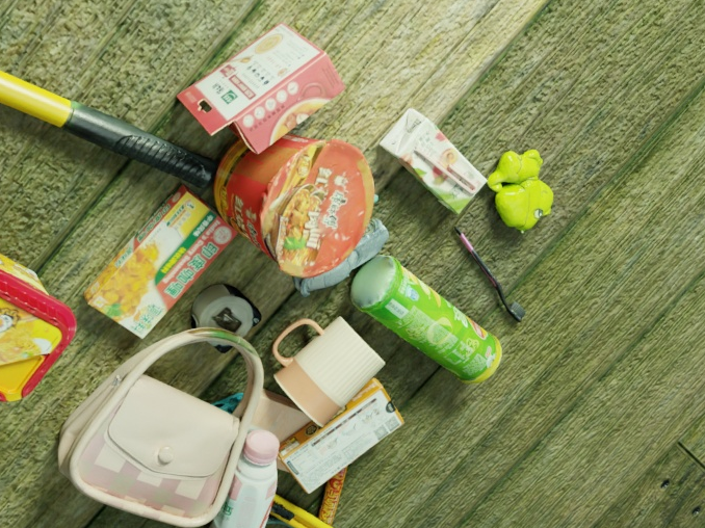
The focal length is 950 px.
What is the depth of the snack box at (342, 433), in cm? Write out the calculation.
Opposite edges: (280, 468), (386, 391)
Physical span across the line of sight ≈ 16.2 cm
Span in pixels = √((386 − 280)² + (468 − 391)²) = 131 px
Depth = focal length × physical span ÷ span in pixels = 950 × 16.2 ÷ 131 = 117.5 cm
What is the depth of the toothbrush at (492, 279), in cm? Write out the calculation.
Opposite edges: (454, 230), (523, 318)
Physical span across the line of sight ≈ 13.8 cm
Span in pixels = √((523 − 454)² + (318 − 230)²) = 112 px
Depth = focal length × physical span ÷ span in pixels = 950 × 13.8 ÷ 112 = 117.1 cm
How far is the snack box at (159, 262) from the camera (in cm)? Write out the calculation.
Opposite edges: (209, 209), (110, 319)
Physical span across the line of sight ≈ 15.4 cm
Span in pixels = √((209 − 110)² + (319 − 209)²) = 148 px
Depth = focal length × physical span ÷ span in pixels = 950 × 15.4 ÷ 148 = 98.9 cm
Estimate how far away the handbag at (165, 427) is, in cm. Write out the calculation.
Opposite edges: (209, 327), (143, 517)
Physical span across the line of sight ≈ 22.4 cm
Span in pixels = √((209 − 143)² + (517 − 327)²) = 201 px
Depth = focal length × physical span ÷ span in pixels = 950 × 22.4 ÷ 201 = 105.9 cm
